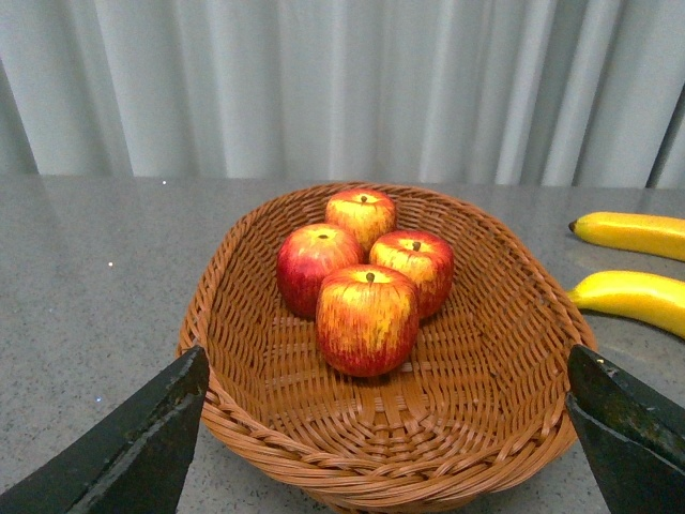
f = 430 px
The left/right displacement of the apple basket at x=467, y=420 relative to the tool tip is 2.6 in right.
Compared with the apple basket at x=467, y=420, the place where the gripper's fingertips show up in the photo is higher.
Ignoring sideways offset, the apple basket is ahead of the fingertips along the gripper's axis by 3.7 in.
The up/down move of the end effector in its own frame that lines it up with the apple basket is 5.4 in down.
